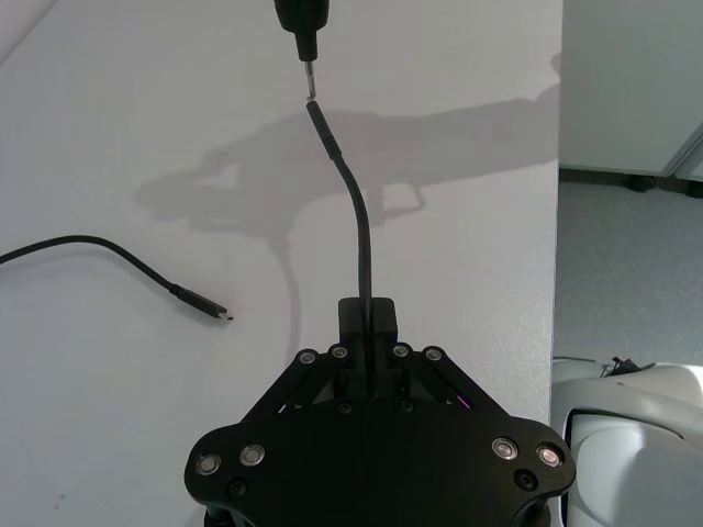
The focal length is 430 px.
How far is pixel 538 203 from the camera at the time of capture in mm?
299

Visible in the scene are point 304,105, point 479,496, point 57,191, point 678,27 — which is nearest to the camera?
point 479,496

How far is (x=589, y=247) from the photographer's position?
122.6cm

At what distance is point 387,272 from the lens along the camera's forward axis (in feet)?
0.873

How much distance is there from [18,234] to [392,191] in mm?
242

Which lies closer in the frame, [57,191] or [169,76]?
[57,191]

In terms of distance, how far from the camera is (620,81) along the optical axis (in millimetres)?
979

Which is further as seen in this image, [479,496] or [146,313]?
[146,313]

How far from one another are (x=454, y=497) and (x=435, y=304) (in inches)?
6.67

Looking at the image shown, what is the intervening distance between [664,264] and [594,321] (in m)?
0.318

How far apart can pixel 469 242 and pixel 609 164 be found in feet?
3.767

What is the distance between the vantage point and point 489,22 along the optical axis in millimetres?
417

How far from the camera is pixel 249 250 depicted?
271mm

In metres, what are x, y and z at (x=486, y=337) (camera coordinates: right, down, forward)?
(0.077, 0.041, 0.246)

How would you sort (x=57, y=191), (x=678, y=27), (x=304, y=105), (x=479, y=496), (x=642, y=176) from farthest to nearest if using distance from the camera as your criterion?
(x=642, y=176) > (x=678, y=27) > (x=304, y=105) > (x=57, y=191) > (x=479, y=496)

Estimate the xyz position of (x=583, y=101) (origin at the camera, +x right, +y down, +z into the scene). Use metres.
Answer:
(0.567, -0.398, 1.041)

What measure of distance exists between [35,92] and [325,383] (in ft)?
1.187

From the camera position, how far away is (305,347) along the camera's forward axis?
9.31 inches

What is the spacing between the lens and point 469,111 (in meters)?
0.348

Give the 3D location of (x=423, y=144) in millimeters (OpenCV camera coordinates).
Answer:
(55, -92, 329)

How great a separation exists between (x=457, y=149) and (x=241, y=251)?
177 mm

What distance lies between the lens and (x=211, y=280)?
0.844ft

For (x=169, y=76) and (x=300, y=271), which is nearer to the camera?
(x=300, y=271)
